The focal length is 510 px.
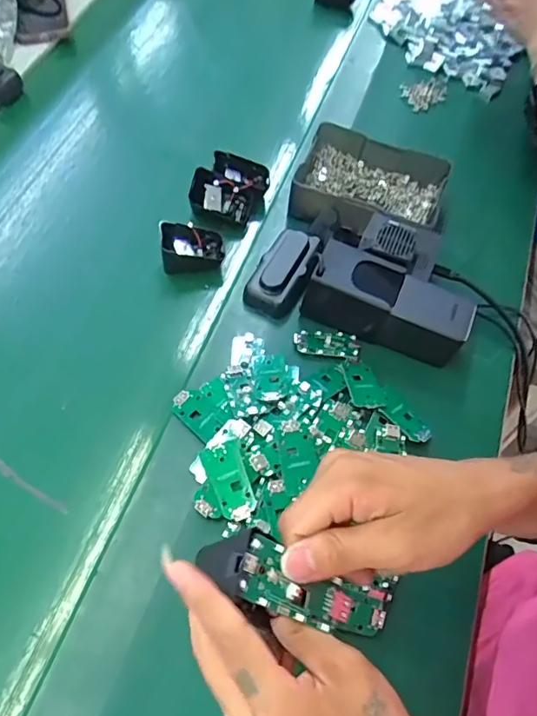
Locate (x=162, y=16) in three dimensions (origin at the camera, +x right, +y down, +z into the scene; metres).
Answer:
(-0.175, -0.539, 0.897)

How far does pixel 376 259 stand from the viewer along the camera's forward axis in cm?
51.4

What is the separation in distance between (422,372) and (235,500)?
0.243 metres

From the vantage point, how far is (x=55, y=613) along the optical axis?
1.194 ft

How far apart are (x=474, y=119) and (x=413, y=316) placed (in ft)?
1.411

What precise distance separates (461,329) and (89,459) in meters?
0.476

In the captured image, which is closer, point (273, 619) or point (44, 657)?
point (273, 619)

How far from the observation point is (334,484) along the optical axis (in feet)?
0.829

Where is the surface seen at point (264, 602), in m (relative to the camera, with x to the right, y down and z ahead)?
(-0.002, 0.121, 0.233)

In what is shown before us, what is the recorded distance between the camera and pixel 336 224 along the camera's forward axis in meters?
0.573

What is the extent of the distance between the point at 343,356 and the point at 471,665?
0.308 m

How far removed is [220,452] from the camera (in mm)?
420

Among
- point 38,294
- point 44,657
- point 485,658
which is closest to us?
point 44,657

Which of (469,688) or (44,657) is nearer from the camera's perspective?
(44,657)

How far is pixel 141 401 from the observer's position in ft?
2.188

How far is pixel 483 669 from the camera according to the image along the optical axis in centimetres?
40.4

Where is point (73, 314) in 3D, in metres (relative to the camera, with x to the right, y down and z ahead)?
(-0.232, -0.046, 0.602)

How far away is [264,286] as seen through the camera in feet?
1.720

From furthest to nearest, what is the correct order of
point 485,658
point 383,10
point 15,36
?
point 383,10, point 15,36, point 485,658

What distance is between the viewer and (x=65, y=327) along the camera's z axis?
603mm

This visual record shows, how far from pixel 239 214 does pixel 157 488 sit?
0.349 m

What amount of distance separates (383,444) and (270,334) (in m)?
0.161

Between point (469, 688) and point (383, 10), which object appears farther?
point (383, 10)
